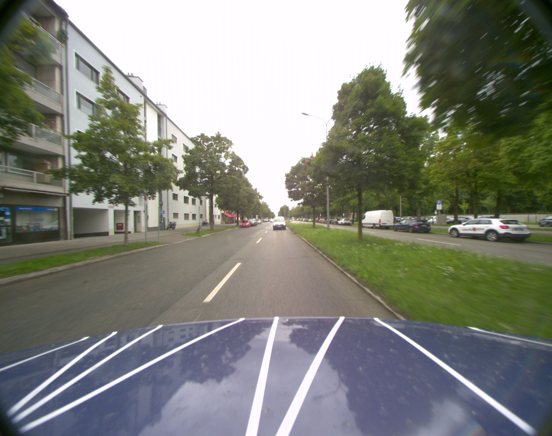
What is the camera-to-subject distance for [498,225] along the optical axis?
1226cm

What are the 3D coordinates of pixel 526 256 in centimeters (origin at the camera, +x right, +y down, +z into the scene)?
(1001, 146, 778)

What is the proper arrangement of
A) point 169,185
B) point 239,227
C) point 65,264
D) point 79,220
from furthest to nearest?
point 239,227
point 79,220
point 169,185
point 65,264

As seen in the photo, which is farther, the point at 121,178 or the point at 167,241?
the point at 167,241

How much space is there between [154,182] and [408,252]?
13404 millimetres

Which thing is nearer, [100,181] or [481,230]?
[100,181]

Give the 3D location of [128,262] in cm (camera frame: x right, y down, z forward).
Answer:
(-643, 181, 838)

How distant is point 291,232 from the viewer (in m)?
21.4

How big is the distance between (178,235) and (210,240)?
200 inches

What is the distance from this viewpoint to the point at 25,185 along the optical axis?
36.2ft

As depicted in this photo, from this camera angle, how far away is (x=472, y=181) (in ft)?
53.0

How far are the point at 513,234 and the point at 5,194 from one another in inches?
1148

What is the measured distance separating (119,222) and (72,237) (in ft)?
20.3

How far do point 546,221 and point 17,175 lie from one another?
5648cm

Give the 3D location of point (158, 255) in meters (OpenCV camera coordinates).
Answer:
(-6.00, 1.77, 9.86)

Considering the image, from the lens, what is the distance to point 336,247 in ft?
28.3

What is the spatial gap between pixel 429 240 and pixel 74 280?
1837cm

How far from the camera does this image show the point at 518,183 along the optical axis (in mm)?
20871

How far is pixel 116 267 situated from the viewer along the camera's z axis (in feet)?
24.2

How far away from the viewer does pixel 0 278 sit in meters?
5.55

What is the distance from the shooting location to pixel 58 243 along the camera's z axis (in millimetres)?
12697

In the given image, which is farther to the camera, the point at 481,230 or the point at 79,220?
the point at 79,220

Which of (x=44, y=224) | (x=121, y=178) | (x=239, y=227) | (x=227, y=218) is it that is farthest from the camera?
(x=227, y=218)
